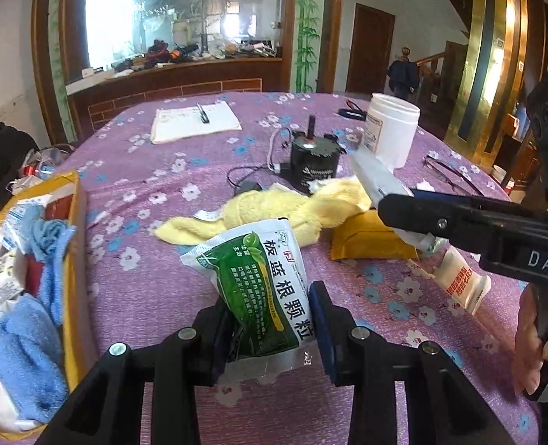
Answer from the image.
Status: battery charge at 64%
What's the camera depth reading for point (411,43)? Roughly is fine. 121 inches
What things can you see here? There is a green and white packet, a yellow cloth, a white tub, a sheet of paper with a pen, a yellow-edged box of mixed items, and black gripper parts.
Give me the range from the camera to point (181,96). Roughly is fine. 40 inches
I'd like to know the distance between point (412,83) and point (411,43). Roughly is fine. 79 inches
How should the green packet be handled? Grip it gently by its sides so the wrapper isn't crushed or torn.
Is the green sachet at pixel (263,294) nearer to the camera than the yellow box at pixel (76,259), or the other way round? the green sachet
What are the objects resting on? A table with a purple floral cloth
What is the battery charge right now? The battery charge is at 64%.
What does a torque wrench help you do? It helps you tighten a bolt or nut to a set torque.
